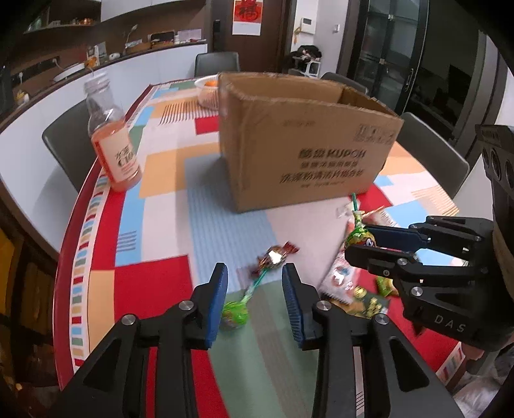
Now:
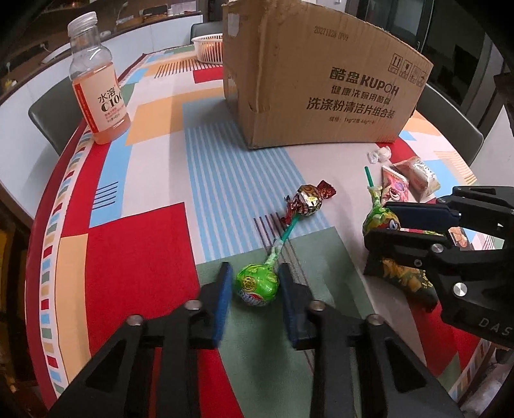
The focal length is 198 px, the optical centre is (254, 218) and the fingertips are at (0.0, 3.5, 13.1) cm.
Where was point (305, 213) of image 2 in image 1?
[272, 267]
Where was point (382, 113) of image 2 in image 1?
[351, 174]
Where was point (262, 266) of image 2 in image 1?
[239, 303]
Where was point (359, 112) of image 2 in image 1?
[328, 177]
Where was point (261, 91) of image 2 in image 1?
[243, 176]
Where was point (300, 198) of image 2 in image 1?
[268, 256]
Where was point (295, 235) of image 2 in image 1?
[265, 282]
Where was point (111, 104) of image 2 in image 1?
[126, 161]
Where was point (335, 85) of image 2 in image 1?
[304, 162]
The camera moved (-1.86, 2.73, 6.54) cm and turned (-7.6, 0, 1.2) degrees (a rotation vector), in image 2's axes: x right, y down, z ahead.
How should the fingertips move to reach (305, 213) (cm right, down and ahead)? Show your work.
In image 1: (272, 267)
Lens distortion: small
Without the rotation = (272, 267) rotated by (7.6, 0, -1.2) degrees = (272, 239)
Parallax in x = 272 - 305 = -33 px
Pixels from centre = 272 - 254 = 18 px
Depth = (focal length × move right - pixels from centre × move ahead) / parallax = (198 × (-1.86) - 18 × 6.54) / (-33) = (-368.28 - 117.72) / (-33) = -486 / (-33) = 14.7 cm
Right of the camera = (x - centre x) × depth / focal length = (305 - 254) × 14.7 / 198 = 3.8 cm
Down from the camera = (y - centre y) × depth / focal length = (213 - 218) × 14.7 / 198 = -0.4 cm
From the fingertips = (right, down, depth) - fingertips = (3.8, -0.4, 14.7) - (0.0, 3.5, 13.1) = (3.8, -3.9, 1.6) cm
Between the fingers? no
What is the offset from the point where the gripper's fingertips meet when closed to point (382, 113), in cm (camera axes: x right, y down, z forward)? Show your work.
In image 1: (351, 174)
Lens distortion: too large to triangulate
Depth by eye ≈ 17.5 cm
Right of the camera ≈ 15.4 cm
Down from the camera ≈ -12.6 cm
From the fingertips = (right, down, depth) - fingertips = (15.4, -12.6, 17.5) - (0.0, 3.5, 13.1) = (15.4, -16.1, 4.4) cm
Between the fingers? no
